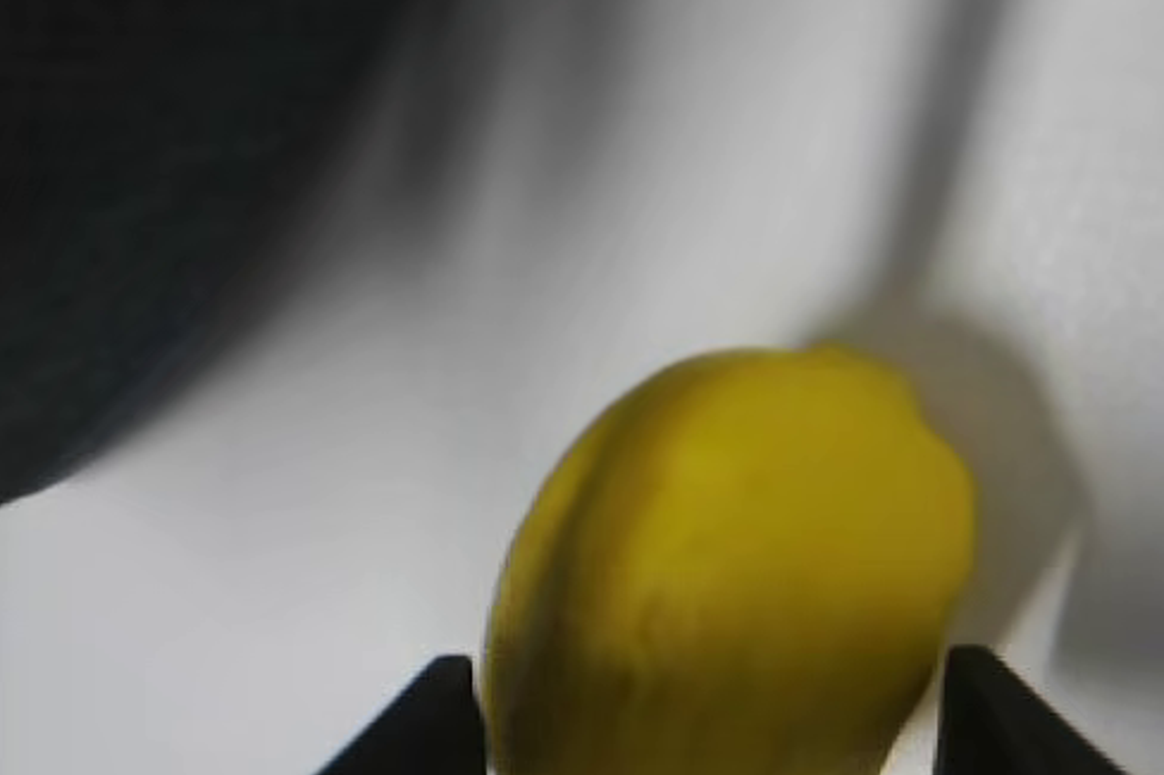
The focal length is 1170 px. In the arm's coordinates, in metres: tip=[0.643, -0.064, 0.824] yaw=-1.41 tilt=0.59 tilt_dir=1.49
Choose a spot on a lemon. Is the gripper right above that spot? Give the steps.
Lemon: pixel (733, 616)
Going straight down, the gripper lands at: (865, 602)
Gap right in the picture ≈ 0.008 m (measured parallel to the ground, though from here the point appears left of the landing spot)
Gap up in the picture ≈ 0.017 m
Picture right, in the arm's axes = (cos(yaw), sin(yaw)) = (cos(-1.41), sin(-1.41)) = (0.160, -0.987)
Picture up, in the arm's axes = (-sin(yaw), cos(yaw)) = (0.987, 0.160)
Move = gap right × picture right + gap up × picture up = 0.008 × (0.160, -0.987) + 0.017 × (0.987, 0.160) = (0.018, -0.005) m
New position = tip + move = (0.643, -0.064) + (0.018, -0.005) = (0.661, -0.069) m
Distance to move = √(0.018² + (-0.005)²) = 0.019 m
Lined up (within 0.02 m)? 0.019 < 0.02, so yes
